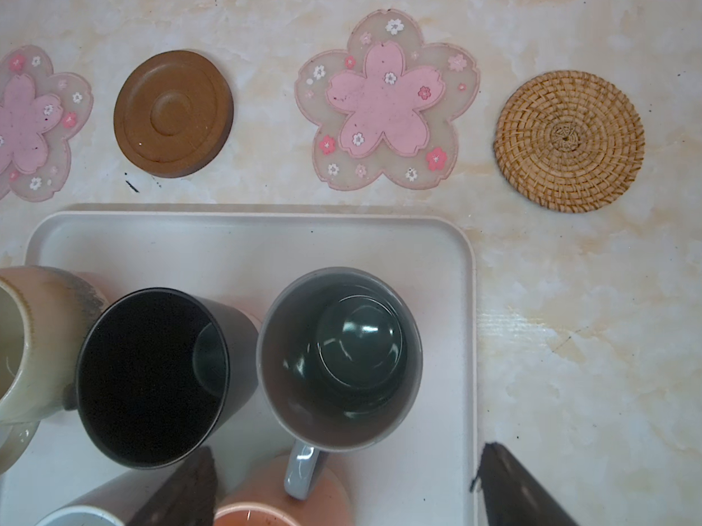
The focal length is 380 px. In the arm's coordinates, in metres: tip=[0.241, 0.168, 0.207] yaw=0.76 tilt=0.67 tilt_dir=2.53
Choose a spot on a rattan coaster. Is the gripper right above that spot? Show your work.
Rattan coaster: pixel (571, 132)
Spot straight below the gripper: (382, 374)
Gap right in the picture ≈ 0.149 m
Gap up in the picture ≈ 0.169 m
Picture right, in the arm's axes = (cos(yaw), sin(yaw)) = (cos(0.76), sin(0.76)) = (0.725, 0.689)
Picture up, in the arm's axes = (-sin(yaw), cos(yaw)) = (-0.689, 0.725)
Move = gap right · picture right + gap up · picture up = 0.149 · (0.725, 0.689) + 0.169 · (-0.689, 0.725) = (-0.008, 0.225) m
New position = tip + move = (0.241, 0.168) + (-0.008, 0.225) = (0.233, 0.393) m
Distance to move = √((-0.008)² + 0.225²) = 0.225 m
Lined up (within 0.02 m)? 0.225 ≥ 0.02, so no
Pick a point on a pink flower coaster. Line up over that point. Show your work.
Pink flower coaster: pixel (384, 92)
Spot straight below the gripper: (382, 374)
Gap right in the picture ≈ 0.007 m
Gap up in the picture ≈ 0.214 m
Picture right, in the arm's axes = (cos(yaw), sin(yaw)) = (cos(0.76), sin(0.76)) = (0.725, 0.689)
Picture up, in the arm's axes = (-sin(yaw), cos(yaw)) = (-0.689, 0.725)
Move = gap right · picture right + gap up · picture up = 0.007 · (0.725, 0.689) + 0.214 · (-0.689, 0.725) = (-0.142, 0.160) m
New position = tip + move = (0.241, 0.168) + (-0.142, 0.160) = (0.099, 0.328) m
Distance to move = √((-0.142)² + 0.160²) = 0.214 m
Lined up already (within 0.02 m)? 0.214 ≥ 0.02, so no
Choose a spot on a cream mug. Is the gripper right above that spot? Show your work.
Cream mug: pixel (3, 326)
Spot straight below the gripper: (382, 374)
Gap right in the picture ≈ -0.265 m
Gap up in the picture ≈ 0.034 m
Picture right, in the arm's axes = (cos(yaw), sin(yaw)) = (cos(0.76), sin(0.76)) = (0.725, 0.689)
Picture up, in the arm's axes = (-sin(yaw), cos(yaw)) = (-0.689, 0.725)
Move = gap right · picture right + gap up · picture up = -0.265 · (0.725, 0.689) + 0.034 · (-0.689, 0.725) = (-0.216, -0.158) m
New position = tip + move = (0.241, 0.168) + (-0.216, -0.158) = (0.025, 0.010) m
Distance to move = √((-0.216)² + (-0.158)²) = 0.268 m
Lined up (within 0.02 m)? 0.268 ≥ 0.02, so no
